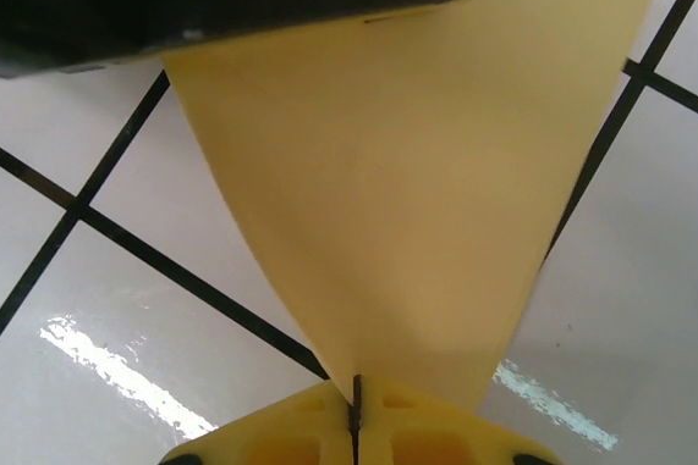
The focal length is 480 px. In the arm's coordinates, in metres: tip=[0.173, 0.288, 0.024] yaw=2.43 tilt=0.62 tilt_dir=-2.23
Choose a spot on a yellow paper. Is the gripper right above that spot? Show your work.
Yellow paper: at (395, 159)
Going straight down, the gripper lands at: (357, 387)
Gap right in the picture ≈ 0.010 m
Gap up in the picture ≈ 0.052 m
Picture right, in the arm's axes = (cos(yaw), sin(yaw)) = (cos(2.43), sin(2.43)) = (-0.757, 0.653)
Picture up, in the arm's axes = (-sin(yaw), cos(yaw)) = (-0.653, -0.757)
Move = gap right × picture right + gap up × picture up = 0.010 × (-0.757, 0.653) + 0.052 × (-0.653, -0.757) = (-0.042, -0.033) m
Goal = tip + move = (0.173, 0.288) + (-0.042, -0.033) = (0.131, 0.255) m
Length of the move = √((-0.042)² + (-0.033)²) = 0.053 m
Lined up (within 0.02 m)? 0.053 ≥ 0.02, so no
